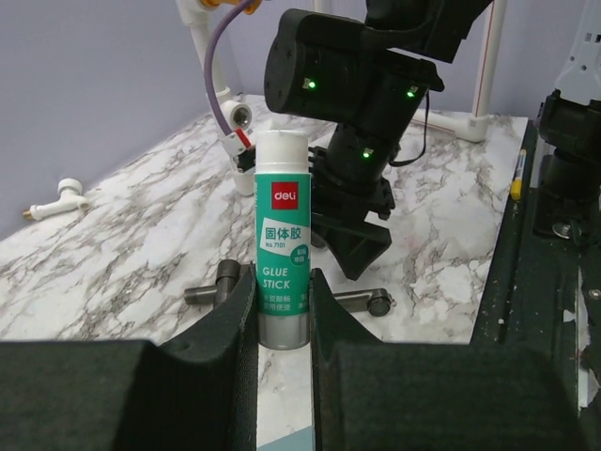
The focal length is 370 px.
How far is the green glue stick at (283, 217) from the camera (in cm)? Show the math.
Physical span ≈ 7.3 cm
Edge pixels: (283, 131), (283, 349)
Span in the image = 349 − 131 = 218 px
Distance = focal length × physical span ÷ span in the image = 370 × 7.3 ÷ 218 = 12.4 cm
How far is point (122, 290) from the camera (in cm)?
48.3
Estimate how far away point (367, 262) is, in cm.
37.6
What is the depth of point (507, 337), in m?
0.363
